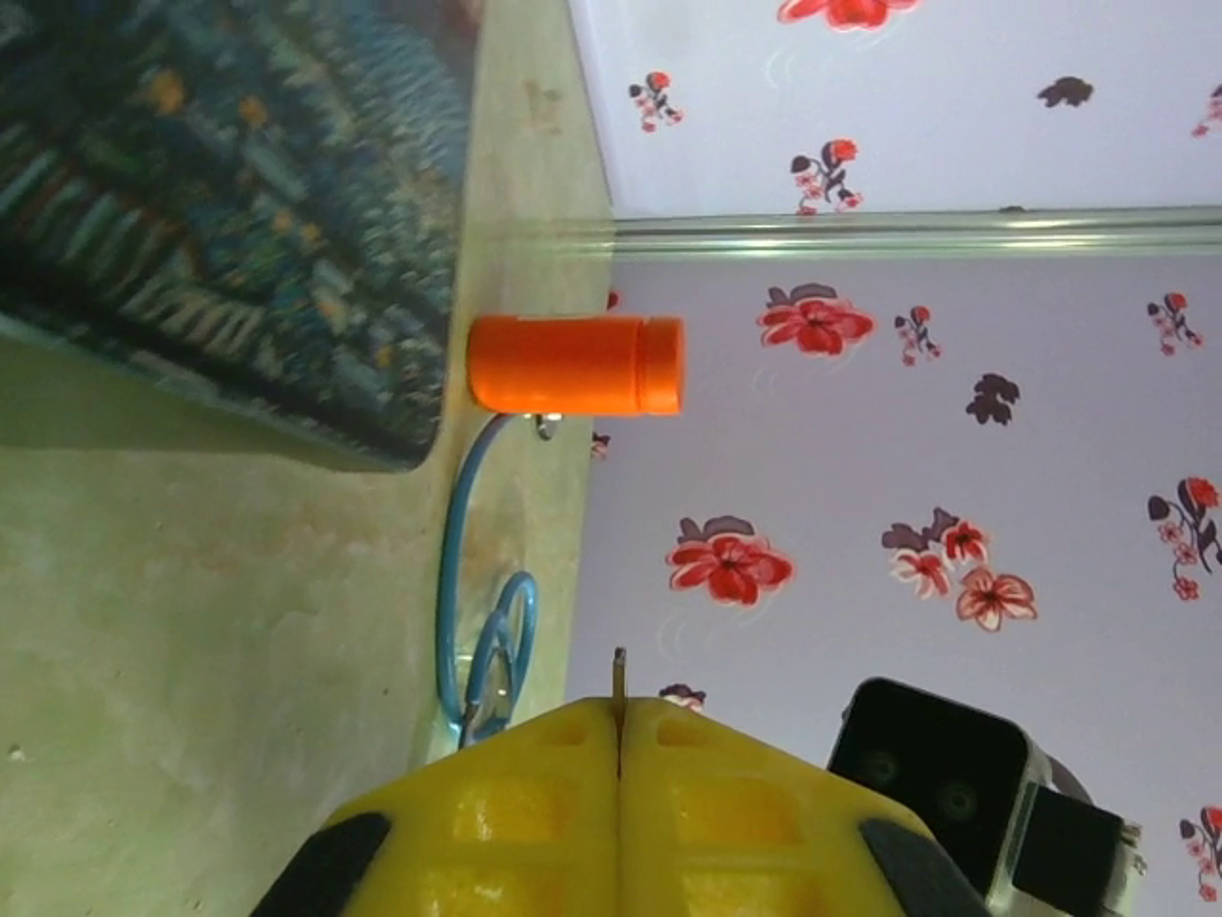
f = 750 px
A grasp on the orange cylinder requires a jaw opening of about 4.9 centimeters.
